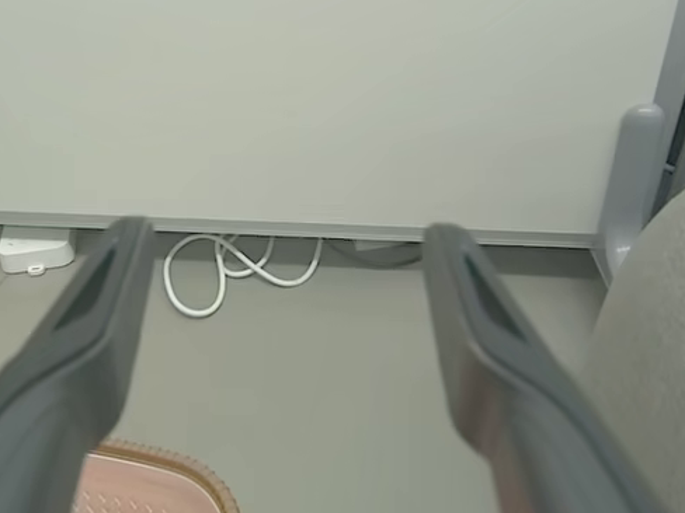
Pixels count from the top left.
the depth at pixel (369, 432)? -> 26.5 inches
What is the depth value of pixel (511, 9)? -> 25.0 inches
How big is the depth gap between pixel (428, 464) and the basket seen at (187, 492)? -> 7.0 inches
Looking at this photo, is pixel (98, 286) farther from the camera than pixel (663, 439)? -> no
